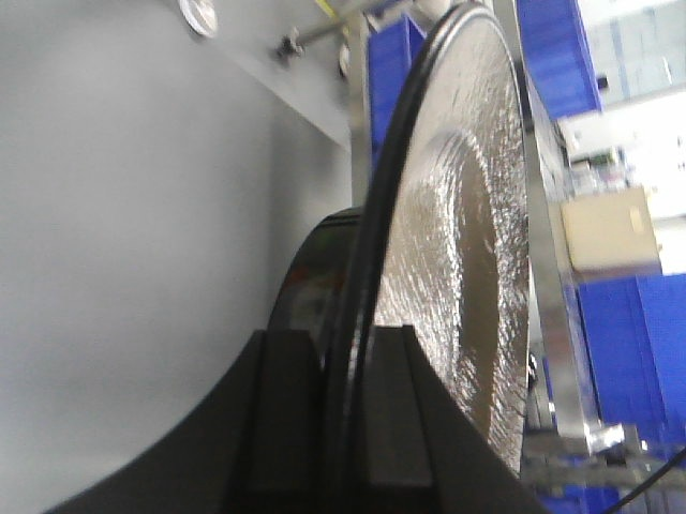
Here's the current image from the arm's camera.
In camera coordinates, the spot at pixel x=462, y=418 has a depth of 0.085 m.
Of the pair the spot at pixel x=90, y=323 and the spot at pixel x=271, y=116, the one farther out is the spot at pixel x=271, y=116.
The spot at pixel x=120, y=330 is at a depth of 1.222 m.
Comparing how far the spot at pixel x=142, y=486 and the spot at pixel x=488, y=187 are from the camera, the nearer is the spot at pixel x=142, y=486.
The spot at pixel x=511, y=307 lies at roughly 0.260 m from the camera.
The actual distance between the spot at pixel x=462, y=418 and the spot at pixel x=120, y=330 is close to 1.256 m.
